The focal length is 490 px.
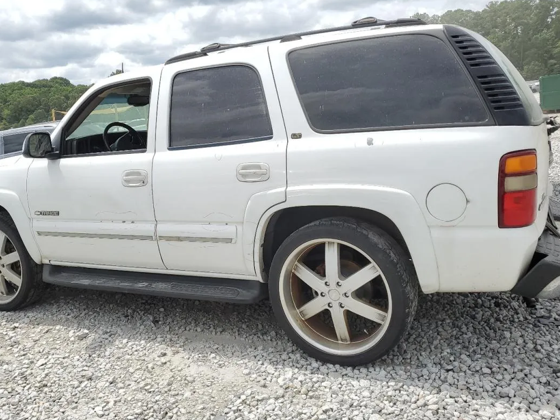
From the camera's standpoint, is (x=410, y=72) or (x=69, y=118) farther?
(x=69, y=118)

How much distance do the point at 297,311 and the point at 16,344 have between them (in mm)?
2133

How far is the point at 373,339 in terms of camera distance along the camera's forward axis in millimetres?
2846

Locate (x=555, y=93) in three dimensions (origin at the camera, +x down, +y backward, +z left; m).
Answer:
(-4.74, -20.20, -11.17)

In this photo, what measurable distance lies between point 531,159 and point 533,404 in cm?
120

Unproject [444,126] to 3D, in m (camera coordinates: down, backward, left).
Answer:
(-0.43, -2.53, -0.84)

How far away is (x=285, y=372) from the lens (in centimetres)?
292

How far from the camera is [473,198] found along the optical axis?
245 cm

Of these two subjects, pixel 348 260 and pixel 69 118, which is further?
pixel 69 118

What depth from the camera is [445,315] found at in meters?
3.45

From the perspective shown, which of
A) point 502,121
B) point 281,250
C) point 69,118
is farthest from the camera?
point 69,118

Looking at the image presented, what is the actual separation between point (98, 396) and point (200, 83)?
6.70 feet

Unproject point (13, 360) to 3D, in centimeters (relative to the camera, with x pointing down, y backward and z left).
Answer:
(103, -330, 181)

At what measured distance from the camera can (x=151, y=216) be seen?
3.28 m

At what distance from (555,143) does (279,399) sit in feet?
38.8

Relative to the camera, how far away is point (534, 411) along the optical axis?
2.42 meters

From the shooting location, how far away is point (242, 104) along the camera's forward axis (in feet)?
10.1

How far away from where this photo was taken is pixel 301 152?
280cm

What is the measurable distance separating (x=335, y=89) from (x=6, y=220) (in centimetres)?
299

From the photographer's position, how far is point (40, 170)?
3730 millimetres

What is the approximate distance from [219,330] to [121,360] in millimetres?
696

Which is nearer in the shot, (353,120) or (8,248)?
(353,120)

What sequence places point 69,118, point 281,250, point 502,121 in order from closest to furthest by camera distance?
point 502,121 < point 281,250 < point 69,118
